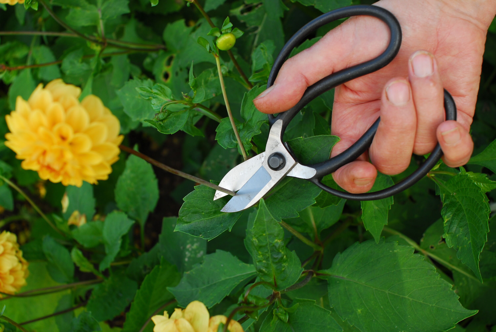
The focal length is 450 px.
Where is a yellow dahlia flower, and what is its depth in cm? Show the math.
Position in the image: (64, 134)
Edge pixels: (12, 111), (118, 158)
Apparent span = √((118 - 12)² + (158 - 111)²) = 116 px
True span ≈ 9.0 cm
Depth = focal length · true span / apparent span = 450 · 9.0 / 116 = 34.9 cm
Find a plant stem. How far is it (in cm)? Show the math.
Position in the image: (175, 170)
Edge pixels: (119, 147), (235, 195)
Apparent span = √((235 - 119)² + (195 - 147)²) = 126 px
True span ≈ 8.8 cm
Depth = focal length · true span / apparent span = 450 · 8.8 / 126 = 31.4 cm
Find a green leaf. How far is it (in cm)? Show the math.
Position in the image: (465, 218)
Edge pixels: (458, 174), (479, 279)
Apparent span = √((479 - 458)² + (279 - 174)²) = 107 px
True span ≈ 7.6 cm
Depth = focal length · true span / apparent span = 450 · 7.6 / 107 = 32.0 cm
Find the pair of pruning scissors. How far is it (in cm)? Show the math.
Position in the image: (283, 156)
Edge pixels: (235, 211), (400, 27)
Apparent span = √((400 - 235)² + (211 - 27)²) = 247 px
True span ≈ 17.1 cm
Depth = focal length · true span / apparent span = 450 · 17.1 / 247 = 31.2 cm
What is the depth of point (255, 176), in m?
0.320
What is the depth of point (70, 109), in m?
0.345
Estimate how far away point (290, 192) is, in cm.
31.3
